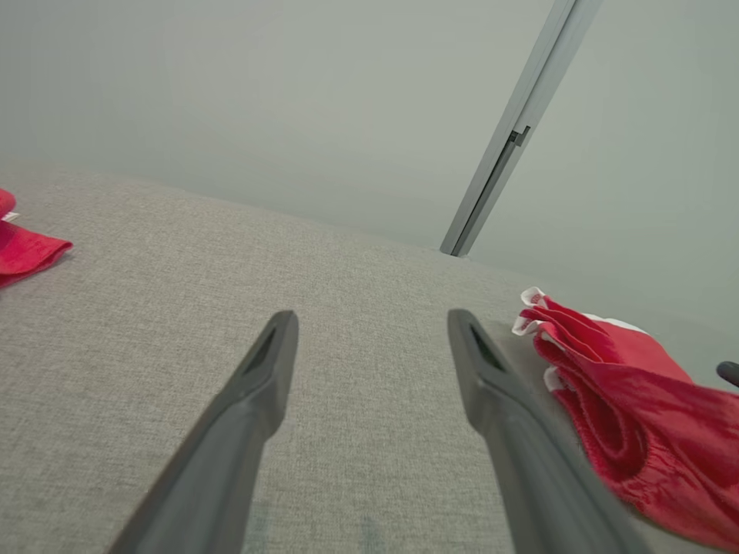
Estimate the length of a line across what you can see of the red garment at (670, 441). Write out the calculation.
True size ≈ 7.5 cm
Opposite edges: (631, 504), (705, 388)
Apparent size = sqrt((705 - 631)^2 + (504 - 388)^2) = 138 px
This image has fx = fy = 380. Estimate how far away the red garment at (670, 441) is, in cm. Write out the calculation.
Distance from the camera = focal length * true size / apparent size = 380 * 7.5 / 138 = 20.7 cm
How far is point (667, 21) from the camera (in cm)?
56.3
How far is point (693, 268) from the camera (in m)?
0.84
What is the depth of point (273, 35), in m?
0.53
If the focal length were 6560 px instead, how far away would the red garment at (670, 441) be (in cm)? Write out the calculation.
Distance from the camera = focal length * true size / apparent size = 6560 * 7.5 / 138 = 356.5 cm
